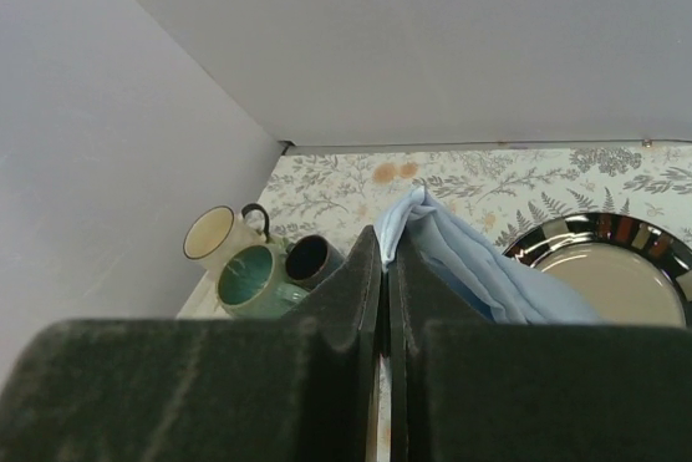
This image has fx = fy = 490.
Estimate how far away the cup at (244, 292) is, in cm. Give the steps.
Real size: about 8.7 cm
Opposite edges: (223, 305), (283, 270)
Size in the image = sqrt((283 - 223)^2 + (305 - 270)^2) = 69 px
Depth = focal length * real size / size in the image = 490 * 8.7 / 69 = 61.8 cm
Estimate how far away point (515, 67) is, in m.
0.57
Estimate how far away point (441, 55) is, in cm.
59.6
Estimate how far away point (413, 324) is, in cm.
7.6
